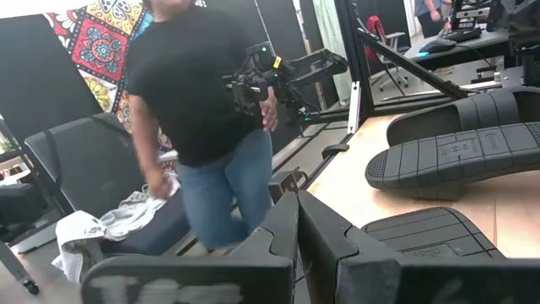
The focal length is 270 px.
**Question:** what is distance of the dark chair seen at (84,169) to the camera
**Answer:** 133.0 centimetres

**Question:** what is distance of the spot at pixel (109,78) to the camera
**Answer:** 173.2 centimetres

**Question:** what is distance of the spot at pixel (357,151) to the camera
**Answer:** 59.9 centimetres

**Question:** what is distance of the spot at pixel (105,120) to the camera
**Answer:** 152.9 centimetres

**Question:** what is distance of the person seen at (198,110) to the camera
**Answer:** 76.8 centimetres

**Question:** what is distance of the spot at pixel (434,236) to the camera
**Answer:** 23.9 centimetres

